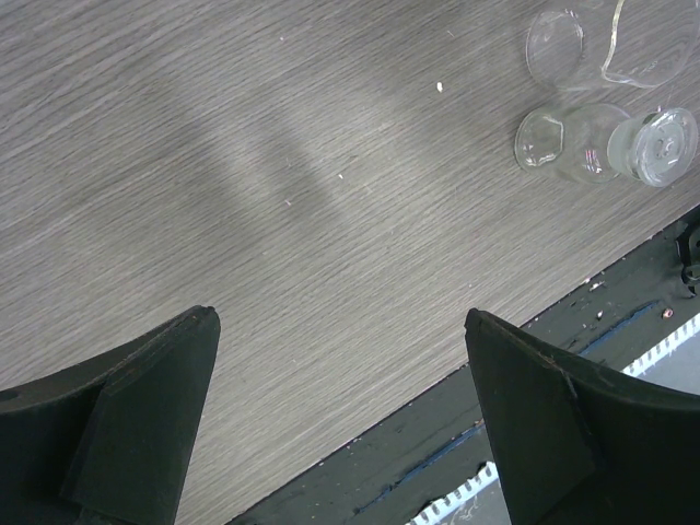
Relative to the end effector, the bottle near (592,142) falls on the right.
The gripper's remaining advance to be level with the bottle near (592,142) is 119 millimetres.
